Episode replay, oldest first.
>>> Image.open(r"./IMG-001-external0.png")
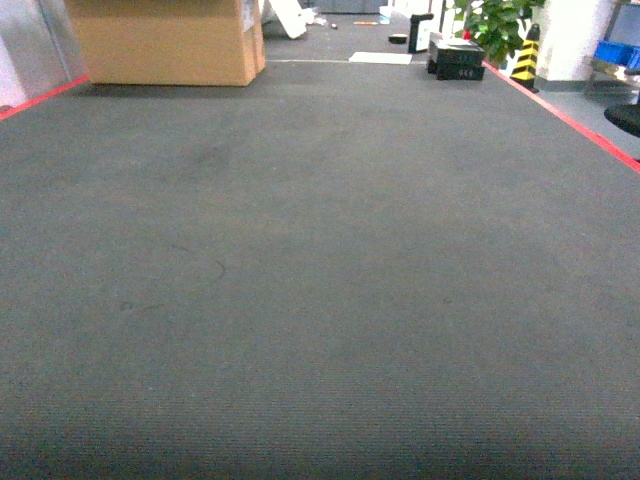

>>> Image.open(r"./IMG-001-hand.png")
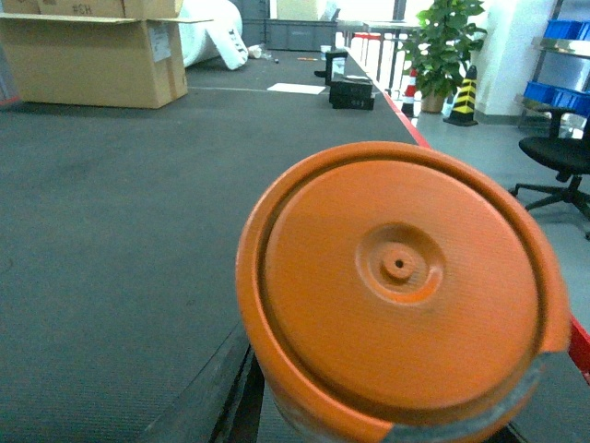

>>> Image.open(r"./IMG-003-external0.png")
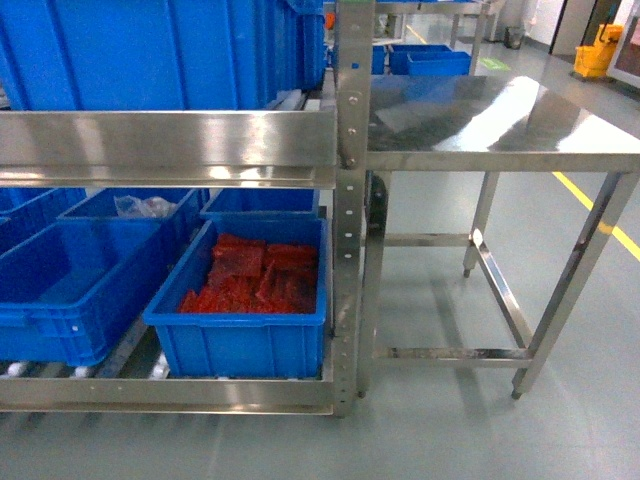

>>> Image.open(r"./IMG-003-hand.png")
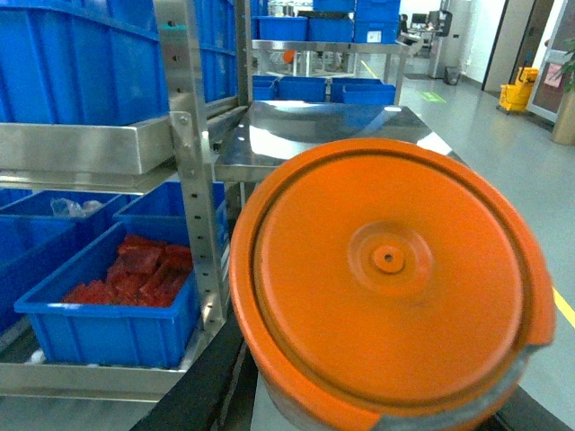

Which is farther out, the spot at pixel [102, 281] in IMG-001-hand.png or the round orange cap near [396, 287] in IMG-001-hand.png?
The spot at pixel [102, 281] in IMG-001-hand.png.
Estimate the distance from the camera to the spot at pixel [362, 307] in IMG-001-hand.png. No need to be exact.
6 cm.
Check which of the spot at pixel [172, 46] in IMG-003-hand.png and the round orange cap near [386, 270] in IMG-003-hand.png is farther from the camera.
The spot at pixel [172, 46] in IMG-003-hand.png.
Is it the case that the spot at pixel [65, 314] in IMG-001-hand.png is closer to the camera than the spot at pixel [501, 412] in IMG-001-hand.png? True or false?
False.
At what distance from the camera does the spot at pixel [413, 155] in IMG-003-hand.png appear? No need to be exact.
7 cm.
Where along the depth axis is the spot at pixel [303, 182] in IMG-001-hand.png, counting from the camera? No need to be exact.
7 cm.
